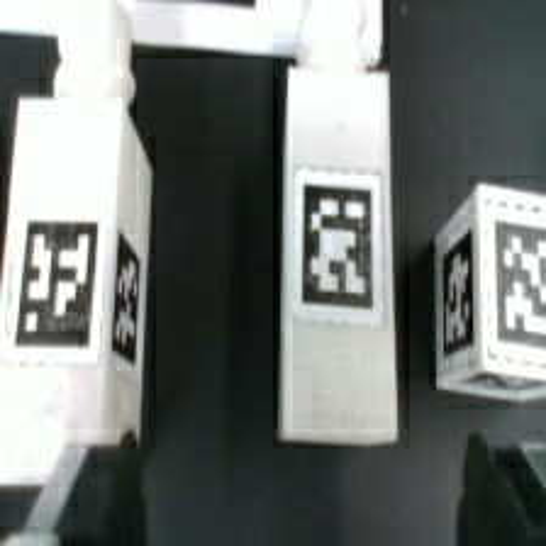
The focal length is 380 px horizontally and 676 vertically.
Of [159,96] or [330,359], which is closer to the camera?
[330,359]

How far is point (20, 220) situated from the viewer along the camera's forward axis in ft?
0.357

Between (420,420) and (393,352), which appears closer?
(393,352)

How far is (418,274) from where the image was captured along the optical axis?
141mm

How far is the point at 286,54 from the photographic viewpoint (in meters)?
0.152

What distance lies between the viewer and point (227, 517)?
0.414 ft

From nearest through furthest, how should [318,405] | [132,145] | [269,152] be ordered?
[318,405], [132,145], [269,152]

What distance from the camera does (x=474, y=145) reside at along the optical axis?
0.149m

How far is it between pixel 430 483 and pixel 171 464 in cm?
8.6

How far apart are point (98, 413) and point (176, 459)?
0.033 meters

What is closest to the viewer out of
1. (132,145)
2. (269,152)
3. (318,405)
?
(318,405)

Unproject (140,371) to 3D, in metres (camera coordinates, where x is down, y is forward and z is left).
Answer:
(0.020, 0.131, 0.047)

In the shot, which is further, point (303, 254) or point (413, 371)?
point (413, 371)

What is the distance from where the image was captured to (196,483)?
0.419ft

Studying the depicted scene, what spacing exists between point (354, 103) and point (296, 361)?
0.048 metres

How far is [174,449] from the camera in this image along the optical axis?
129 millimetres

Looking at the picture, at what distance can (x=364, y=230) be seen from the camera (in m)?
0.112

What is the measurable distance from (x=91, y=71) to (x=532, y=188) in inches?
6.23

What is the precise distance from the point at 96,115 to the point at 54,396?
4.6cm

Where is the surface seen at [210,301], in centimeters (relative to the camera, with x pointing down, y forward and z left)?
(0.7, 13.7, 2.4)

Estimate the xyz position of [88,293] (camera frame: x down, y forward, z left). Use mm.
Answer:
(4, 107, 52)

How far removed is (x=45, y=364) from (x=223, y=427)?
54mm

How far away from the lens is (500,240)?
111mm
